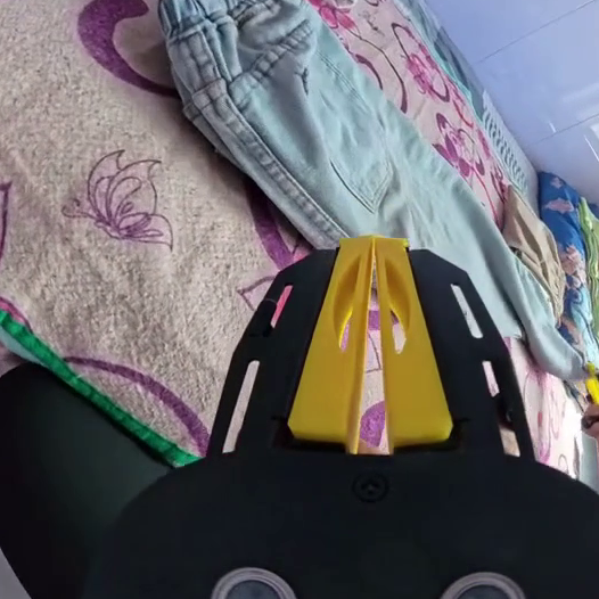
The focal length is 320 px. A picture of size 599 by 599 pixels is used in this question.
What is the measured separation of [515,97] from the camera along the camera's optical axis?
1.142m

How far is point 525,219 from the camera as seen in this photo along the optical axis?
0.717 meters

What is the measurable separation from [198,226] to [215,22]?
0.485 ft

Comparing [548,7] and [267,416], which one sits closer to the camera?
[267,416]

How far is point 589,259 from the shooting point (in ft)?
3.275

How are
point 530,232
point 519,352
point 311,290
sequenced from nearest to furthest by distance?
point 311,290 → point 519,352 → point 530,232

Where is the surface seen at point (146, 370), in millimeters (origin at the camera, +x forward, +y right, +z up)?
(200, -100, -48)

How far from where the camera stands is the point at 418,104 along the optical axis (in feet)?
1.790

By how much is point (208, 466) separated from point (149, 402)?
0.168 m

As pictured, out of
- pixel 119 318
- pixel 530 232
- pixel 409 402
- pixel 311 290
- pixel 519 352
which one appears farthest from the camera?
pixel 530 232

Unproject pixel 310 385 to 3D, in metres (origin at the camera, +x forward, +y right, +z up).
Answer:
(0.078, 0.002, -0.021)

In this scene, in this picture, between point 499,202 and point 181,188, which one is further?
point 499,202

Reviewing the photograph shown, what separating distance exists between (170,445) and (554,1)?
1.872 metres

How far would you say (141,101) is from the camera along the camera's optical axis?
193mm

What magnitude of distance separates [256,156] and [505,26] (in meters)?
1.627

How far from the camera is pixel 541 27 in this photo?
802mm

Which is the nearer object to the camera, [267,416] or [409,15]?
[267,416]

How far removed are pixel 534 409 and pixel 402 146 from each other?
657mm

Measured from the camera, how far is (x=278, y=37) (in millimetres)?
195

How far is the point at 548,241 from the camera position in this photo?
0.822 m

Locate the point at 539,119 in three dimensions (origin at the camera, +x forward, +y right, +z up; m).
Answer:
(1.167, 1.239, 0.929)

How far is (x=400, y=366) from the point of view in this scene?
0.076 m

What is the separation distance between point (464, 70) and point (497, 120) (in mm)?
325
